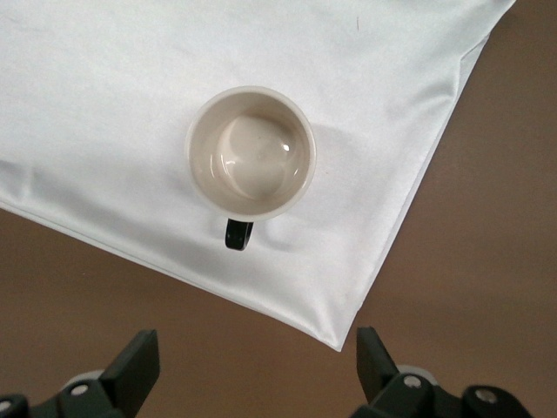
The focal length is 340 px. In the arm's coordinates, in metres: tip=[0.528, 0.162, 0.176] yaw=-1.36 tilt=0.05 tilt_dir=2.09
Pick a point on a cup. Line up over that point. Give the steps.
Cup: pixel (250, 143)
Spot straight below the gripper: (276, 249)
Gap right in the picture ≈ -0.024 m
Gap up in the picture ≈ 0.102 m
Picture right, in the arm's axes = (cos(yaw), sin(yaw)) = (cos(-1.36), sin(-1.36)) = (0.209, -0.978)
Picture up, in the arm's axes = (-sin(yaw), cos(yaw)) = (0.978, 0.209)
Move = gap right · picture right + gap up · picture up = -0.024 · (0.209, -0.978) + 0.102 · (0.978, 0.209) = (0.095, 0.045) m
Target = tip + move = (0.528, 0.162) + (0.095, 0.045) = (0.623, 0.207) m
Distance to move = √(0.095² + 0.045²) = 0.105 m
Lined up before the move (within 0.02 m)? 0.105 ≥ 0.02, so no
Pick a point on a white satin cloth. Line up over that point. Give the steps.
White satin cloth: pixel (105, 80)
Spot straight below the gripper: (276, 249)
Gap right in the picture ≈ -0.161 m
Gap up in the picture ≈ 0.164 m
Picture right, in the arm's axes = (cos(yaw), sin(yaw)) = (cos(-1.36), sin(-1.36)) = (0.209, -0.978)
Picture up, in the arm's axes = (-sin(yaw), cos(yaw)) = (0.978, 0.209)
Move = gap right · picture right + gap up · picture up = -0.161 · (0.209, -0.978) + 0.164 · (0.978, 0.209) = (0.127, 0.192) m
Target = tip + move = (0.528, 0.162) + (0.127, 0.192) = (0.655, 0.354) m
Distance to move = √(0.127² + 0.192²) = 0.230 m
Lined up before the move (within 0.02 m)? 0.230 ≥ 0.02, so no
